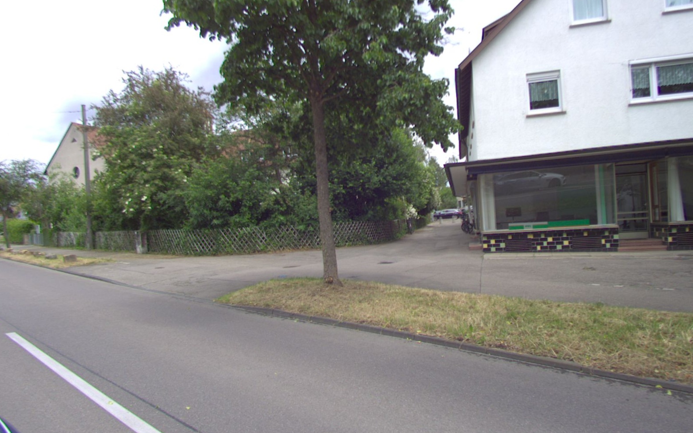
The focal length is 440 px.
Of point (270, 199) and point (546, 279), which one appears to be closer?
point (546, 279)

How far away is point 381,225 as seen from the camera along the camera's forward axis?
23.3m

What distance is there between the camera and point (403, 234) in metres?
29.1

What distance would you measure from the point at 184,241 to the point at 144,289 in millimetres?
8703

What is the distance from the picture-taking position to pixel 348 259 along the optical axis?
1554 cm

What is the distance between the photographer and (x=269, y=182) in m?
22.1

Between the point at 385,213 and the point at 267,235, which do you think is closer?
the point at 267,235

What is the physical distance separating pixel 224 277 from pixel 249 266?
7.85 feet

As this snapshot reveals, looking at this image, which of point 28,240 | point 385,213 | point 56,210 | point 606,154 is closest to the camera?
point 606,154

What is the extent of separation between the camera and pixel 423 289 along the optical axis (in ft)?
27.8

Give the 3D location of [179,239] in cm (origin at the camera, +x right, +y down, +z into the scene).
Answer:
(-776, 103, 2075)

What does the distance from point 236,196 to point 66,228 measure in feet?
68.7

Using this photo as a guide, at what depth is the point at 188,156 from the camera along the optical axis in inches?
973

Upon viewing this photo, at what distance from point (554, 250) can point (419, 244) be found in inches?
311

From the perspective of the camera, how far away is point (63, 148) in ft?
197

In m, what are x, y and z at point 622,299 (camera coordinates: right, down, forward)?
(4.37, 1.28, 6.79)

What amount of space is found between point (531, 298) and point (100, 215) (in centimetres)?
2739

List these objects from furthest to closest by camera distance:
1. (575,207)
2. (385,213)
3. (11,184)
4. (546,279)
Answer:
(11,184)
(385,213)
(575,207)
(546,279)

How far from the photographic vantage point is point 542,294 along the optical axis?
25.1 ft

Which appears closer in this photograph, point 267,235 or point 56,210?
point 267,235

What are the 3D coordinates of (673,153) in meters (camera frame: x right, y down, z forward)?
(9.13, -1.70, 11.97)

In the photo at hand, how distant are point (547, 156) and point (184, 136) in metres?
18.5

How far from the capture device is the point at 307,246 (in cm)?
2007
